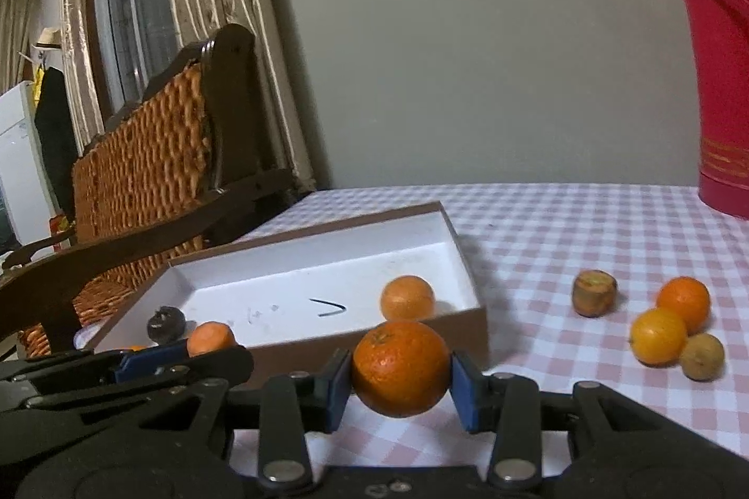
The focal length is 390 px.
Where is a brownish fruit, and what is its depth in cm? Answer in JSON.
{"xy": [596, 289], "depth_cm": 24.0}
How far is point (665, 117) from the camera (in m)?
0.43
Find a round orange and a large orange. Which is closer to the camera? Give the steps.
Round orange: pixel (400, 363), depth ≈ 12.6 cm
Large orange: pixel (657, 332), depth ≈ 18.1 cm
Compare the depths: 12.6 < 18.1
Answer: round orange
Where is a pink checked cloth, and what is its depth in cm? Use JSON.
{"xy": [526, 237], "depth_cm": 38.5}
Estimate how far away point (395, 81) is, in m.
0.63
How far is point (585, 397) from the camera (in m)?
0.08
